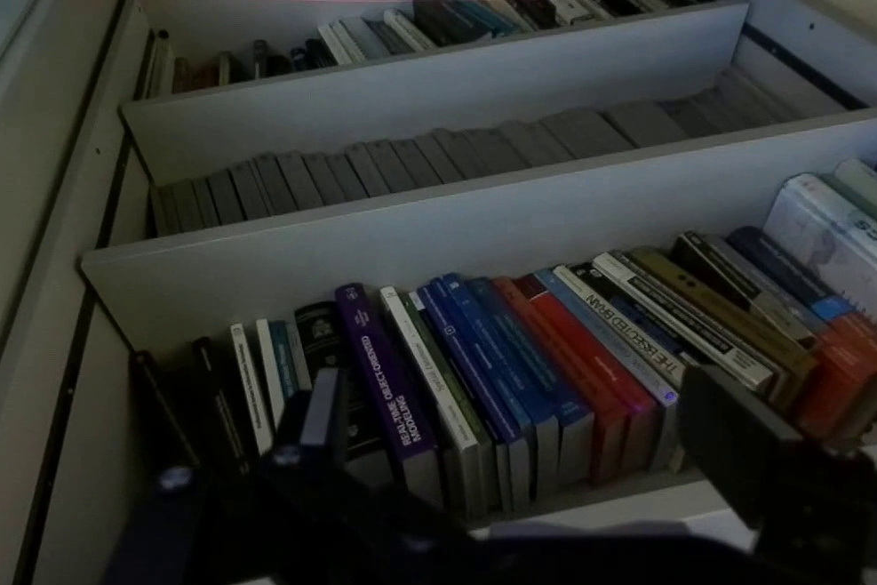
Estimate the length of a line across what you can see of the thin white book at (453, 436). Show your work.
Physical size ≈ 25.4 cm
Opposite edges: (409, 317), (483, 515)
Size in the image = √((483 − 409)² + (515 − 317)²) = 211 px
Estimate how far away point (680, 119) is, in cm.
105.1
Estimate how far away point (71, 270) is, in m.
0.65
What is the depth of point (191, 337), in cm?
78.6
